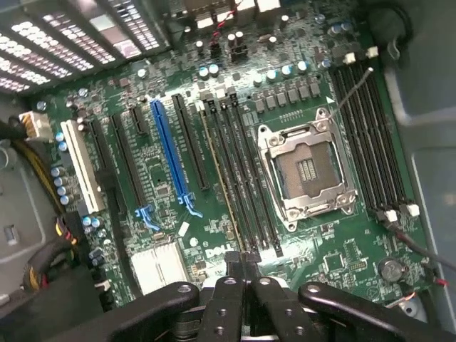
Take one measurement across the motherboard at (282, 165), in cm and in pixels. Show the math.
Actual size ≈ 30.8 cm
Edges: (80, 217), (397, 136)
Size in pixels = √((397 − 80)² + (217 − 136)²) = 327 px
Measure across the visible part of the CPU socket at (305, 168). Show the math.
Actual size ≈ 8.4 cm
Edges: (294, 127), (319, 214)
Size in pixels = √((319 − 294)² + (214 − 127)²) = 91 px
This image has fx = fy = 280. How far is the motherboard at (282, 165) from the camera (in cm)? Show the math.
Depth = focal length × actual size / size in pixels = 280 × 30.8 / 327 = 26.4 cm
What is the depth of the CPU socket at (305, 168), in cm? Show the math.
Depth = focal length × actual size / size in pixels = 280 × 8.4 / 91 = 25.8 cm
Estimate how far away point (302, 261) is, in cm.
26.7
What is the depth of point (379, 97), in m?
0.255
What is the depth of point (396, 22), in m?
0.225
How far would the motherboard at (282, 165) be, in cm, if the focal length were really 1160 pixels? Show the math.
Depth = focal length × actual size / size in pixels = 1160 × 30.8 / 327 = 109.3 cm
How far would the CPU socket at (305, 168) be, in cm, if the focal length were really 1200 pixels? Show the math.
Depth = focal length × actual size / size in pixels = 1200 × 8.4 / 91 = 110.8 cm
